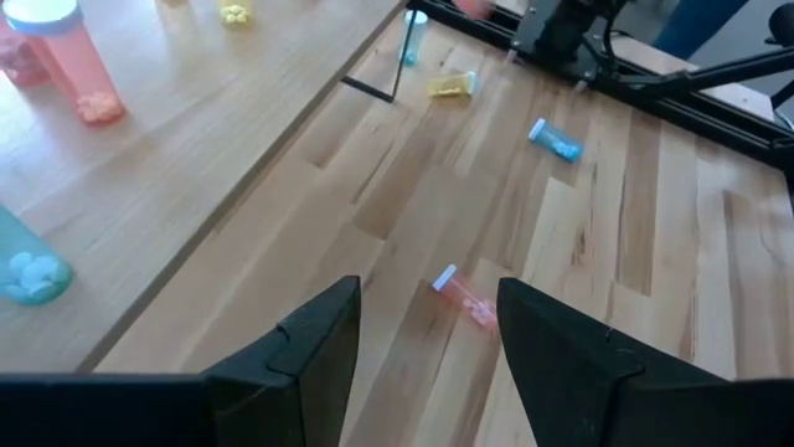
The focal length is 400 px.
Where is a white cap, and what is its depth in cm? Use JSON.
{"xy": [439, 283], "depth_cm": 34.6}
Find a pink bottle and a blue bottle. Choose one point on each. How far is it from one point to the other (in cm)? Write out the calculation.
Pink bottle: pixel (45, 19), depth ≈ 16.7 cm
Blue bottle: pixel (547, 135), depth ≈ 47.9 cm
Gap across the image ≈ 32.6 cm
Depth gap = 47.9 - 16.7 = 31.2 cm
Straight-line distance = sqrt(gap across the image^2 + depth gap^2) = sqrt(32.6^2 + 31.2^2) = 45.1 cm
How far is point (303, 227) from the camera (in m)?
0.368
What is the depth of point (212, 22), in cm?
27.3
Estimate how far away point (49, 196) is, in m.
0.189
